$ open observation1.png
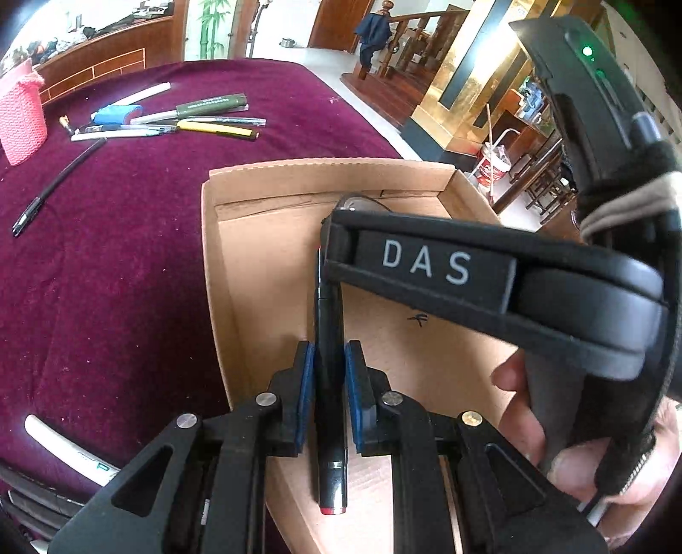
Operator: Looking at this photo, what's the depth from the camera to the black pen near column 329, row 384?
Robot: around 112 millimeters
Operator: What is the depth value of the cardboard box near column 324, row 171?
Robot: around 163 millimeters
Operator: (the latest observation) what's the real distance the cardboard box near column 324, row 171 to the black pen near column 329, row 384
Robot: around 129 millimeters
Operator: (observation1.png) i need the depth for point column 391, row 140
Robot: around 1833 millimeters
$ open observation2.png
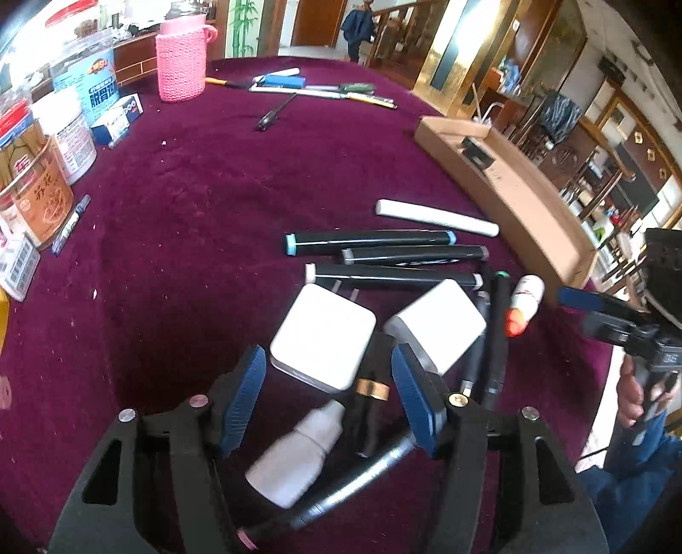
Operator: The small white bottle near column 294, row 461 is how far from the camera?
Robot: around 104 millimeters
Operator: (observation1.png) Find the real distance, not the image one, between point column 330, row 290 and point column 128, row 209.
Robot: around 163 millimeters
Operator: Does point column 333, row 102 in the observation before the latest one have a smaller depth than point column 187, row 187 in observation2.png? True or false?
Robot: false
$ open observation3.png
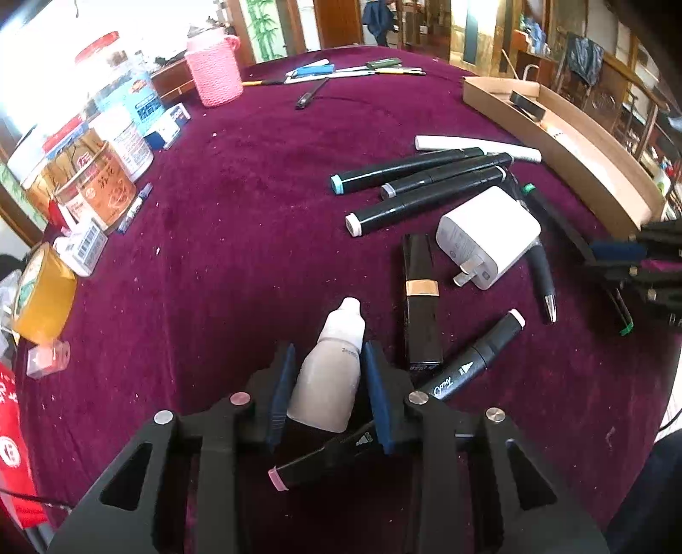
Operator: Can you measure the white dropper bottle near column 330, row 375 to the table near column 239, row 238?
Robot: around 120 millimeters
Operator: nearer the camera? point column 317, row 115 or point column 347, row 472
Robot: point column 347, row 472
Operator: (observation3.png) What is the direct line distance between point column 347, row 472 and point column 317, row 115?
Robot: around 332 millimeters
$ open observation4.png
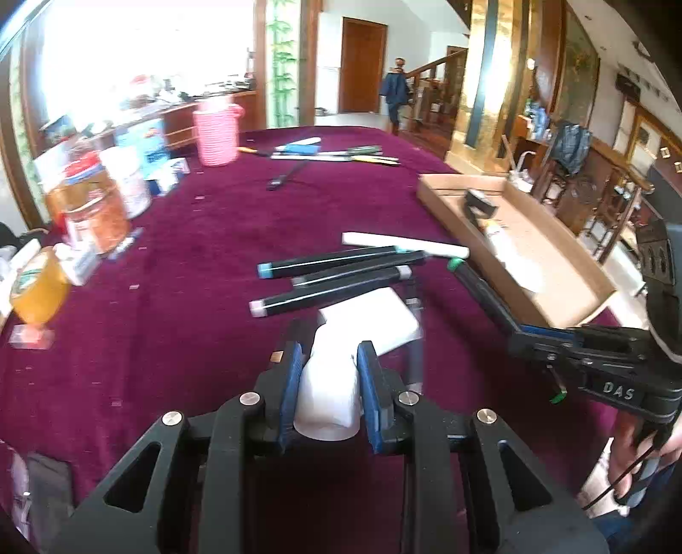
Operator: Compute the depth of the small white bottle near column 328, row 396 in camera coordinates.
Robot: around 97 millimeters
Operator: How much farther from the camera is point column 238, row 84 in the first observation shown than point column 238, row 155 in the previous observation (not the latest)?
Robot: 44 millimeters
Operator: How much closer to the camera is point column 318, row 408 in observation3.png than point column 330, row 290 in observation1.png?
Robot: 45 millimeters
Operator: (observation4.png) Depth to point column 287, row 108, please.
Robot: around 1194 millimeters
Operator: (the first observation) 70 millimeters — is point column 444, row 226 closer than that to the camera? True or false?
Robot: true
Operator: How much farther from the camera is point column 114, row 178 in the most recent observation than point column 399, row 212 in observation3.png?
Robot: 107 millimeters
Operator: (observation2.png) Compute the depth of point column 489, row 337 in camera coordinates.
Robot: around 176 millimeters
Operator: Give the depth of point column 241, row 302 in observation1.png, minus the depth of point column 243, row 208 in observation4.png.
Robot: -199 millimeters
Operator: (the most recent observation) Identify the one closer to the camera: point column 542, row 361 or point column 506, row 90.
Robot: point column 542, row 361
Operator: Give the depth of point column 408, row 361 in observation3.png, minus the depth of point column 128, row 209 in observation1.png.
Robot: -41 millimeters
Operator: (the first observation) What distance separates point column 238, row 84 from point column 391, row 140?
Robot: around 1863 millimeters
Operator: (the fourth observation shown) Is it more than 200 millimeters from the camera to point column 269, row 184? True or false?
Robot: true
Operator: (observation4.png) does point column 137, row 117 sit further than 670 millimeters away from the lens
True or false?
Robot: false
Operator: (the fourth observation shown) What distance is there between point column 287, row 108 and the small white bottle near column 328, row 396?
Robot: around 1478 millimeters
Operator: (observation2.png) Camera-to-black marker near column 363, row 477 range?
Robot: around 108 millimeters
